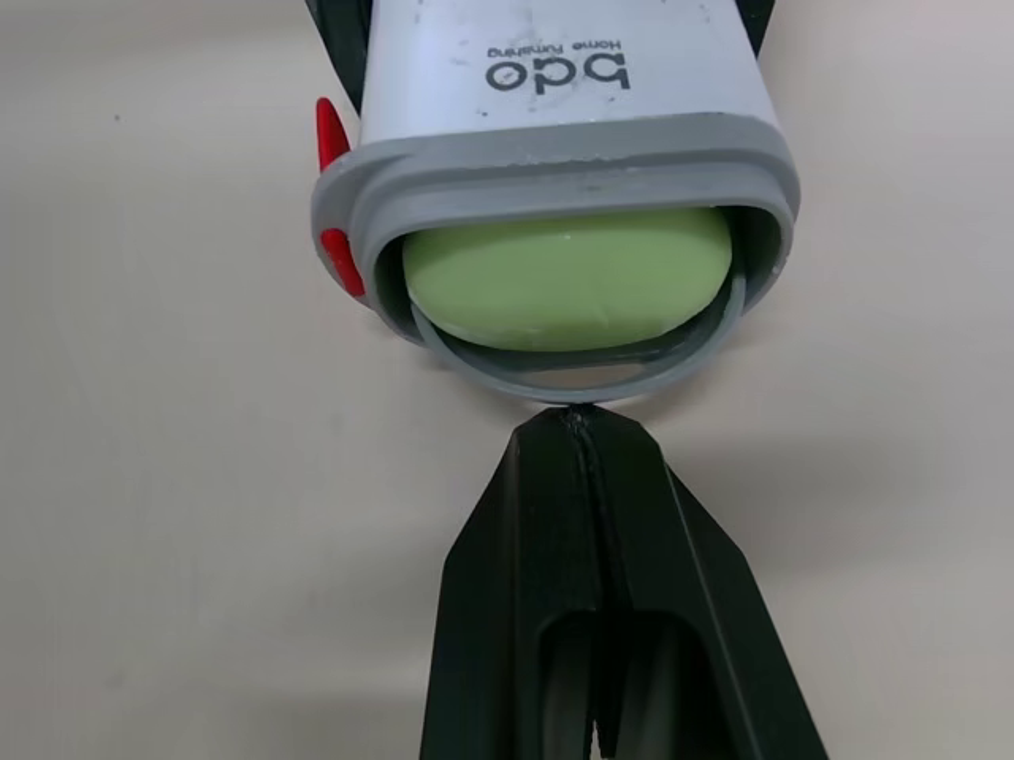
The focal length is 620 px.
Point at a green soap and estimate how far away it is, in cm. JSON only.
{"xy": [607, 281], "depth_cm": 8.1}
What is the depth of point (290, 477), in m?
0.10
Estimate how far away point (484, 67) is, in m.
0.08
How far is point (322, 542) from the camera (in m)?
0.10
